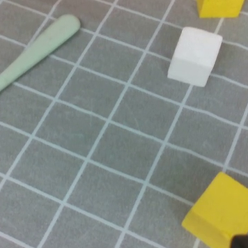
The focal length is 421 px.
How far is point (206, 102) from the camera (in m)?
0.341
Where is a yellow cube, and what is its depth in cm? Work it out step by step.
Location: (223, 212)
Endpoints: (203, 242), (245, 186)
Apparent span = sqrt((245 - 203)**2 + (242 - 186)**2) = 70 px
True span ~ 4.7 cm
Distance = focal length * true span / apparent span = 421 * 4.7 / 70 = 28.3 cm
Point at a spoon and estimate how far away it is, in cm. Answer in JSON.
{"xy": [1, 80], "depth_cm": 34.5}
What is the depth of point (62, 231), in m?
0.294
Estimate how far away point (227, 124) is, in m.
0.332
